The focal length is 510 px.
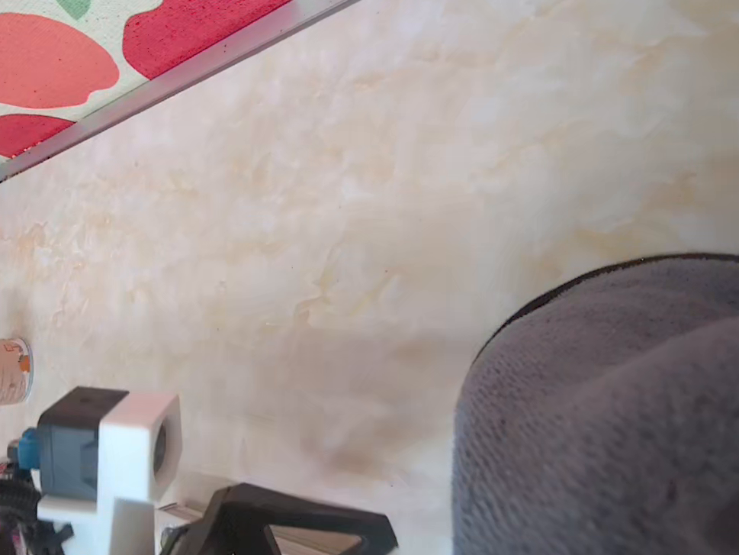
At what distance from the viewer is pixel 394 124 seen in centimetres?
32.0

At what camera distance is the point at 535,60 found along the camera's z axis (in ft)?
0.93

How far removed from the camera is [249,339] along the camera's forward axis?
0.36 metres

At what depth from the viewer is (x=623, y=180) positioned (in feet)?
0.86

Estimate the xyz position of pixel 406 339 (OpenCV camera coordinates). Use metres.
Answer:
(0.019, 0.033, 0.304)

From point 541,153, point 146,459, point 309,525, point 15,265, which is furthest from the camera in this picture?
point 15,265

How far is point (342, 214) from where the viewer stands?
0.33m

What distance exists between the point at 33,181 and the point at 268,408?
0.44 m

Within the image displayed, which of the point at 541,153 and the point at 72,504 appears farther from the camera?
the point at 541,153

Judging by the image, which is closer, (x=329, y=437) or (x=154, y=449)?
(x=154, y=449)

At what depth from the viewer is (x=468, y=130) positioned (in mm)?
297

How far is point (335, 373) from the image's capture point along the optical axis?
32.4 centimetres

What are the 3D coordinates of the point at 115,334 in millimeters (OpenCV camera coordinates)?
(-239, 51, 446)

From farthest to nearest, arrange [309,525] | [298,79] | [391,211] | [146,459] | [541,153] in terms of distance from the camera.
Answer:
[298,79]
[391,211]
[541,153]
[309,525]
[146,459]

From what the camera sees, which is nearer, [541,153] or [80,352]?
[541,153]

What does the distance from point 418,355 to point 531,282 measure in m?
0.07

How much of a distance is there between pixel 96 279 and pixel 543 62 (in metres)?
0.41

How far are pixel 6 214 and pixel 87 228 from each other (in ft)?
0.71

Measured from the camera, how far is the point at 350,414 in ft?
1.04

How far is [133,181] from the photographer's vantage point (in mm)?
448

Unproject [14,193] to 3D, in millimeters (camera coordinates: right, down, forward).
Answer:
(-459, -103, 581)

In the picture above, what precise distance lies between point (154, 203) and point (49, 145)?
23.9 centimetres

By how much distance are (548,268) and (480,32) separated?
0.409 ft
